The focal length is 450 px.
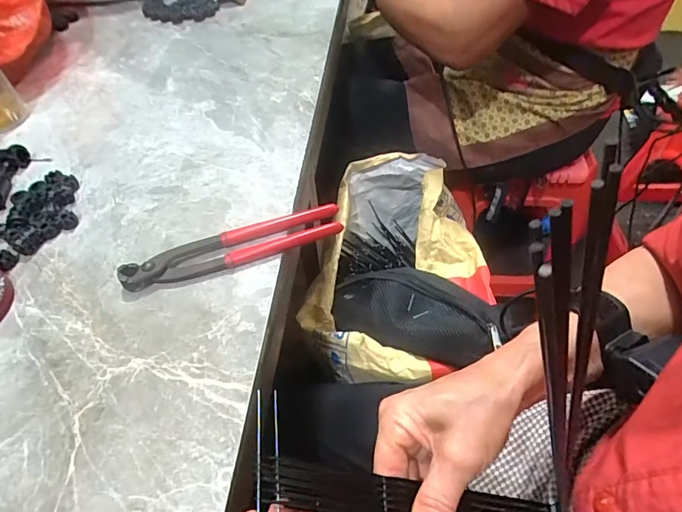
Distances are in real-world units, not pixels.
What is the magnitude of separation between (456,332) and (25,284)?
480 millimetres

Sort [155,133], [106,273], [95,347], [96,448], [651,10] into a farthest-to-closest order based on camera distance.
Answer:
[651,10]
[155,133]
[106,273]
[95,347]
[96,448]

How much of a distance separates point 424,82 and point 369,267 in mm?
345

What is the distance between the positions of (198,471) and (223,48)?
1.816ft

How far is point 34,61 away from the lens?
648 mm

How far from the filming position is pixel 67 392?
344 millimetres

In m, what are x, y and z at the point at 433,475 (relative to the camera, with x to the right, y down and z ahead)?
(0.056, 0.132, 0.269)

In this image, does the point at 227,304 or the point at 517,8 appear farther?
the point at 517,8

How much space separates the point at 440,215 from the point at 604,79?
34.1 centimetres

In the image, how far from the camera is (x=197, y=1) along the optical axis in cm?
69.3

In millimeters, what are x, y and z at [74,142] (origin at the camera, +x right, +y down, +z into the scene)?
(-318, -135, 534)

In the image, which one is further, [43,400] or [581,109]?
[581,109]

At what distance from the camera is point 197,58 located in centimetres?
62.9

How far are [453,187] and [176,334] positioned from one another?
2.053ft

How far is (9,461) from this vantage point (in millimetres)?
316

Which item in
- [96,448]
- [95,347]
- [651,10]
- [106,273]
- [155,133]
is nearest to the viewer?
[96,448]

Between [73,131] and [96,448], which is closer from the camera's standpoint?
[96,448]

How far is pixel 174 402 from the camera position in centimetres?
33.4

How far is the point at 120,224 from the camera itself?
0.447 meters

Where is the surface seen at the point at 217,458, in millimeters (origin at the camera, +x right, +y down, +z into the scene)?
(-85, 140, 308)

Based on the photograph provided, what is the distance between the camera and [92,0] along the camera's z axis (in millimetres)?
740

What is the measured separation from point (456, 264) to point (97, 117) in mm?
550

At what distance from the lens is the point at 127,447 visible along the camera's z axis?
0.316m
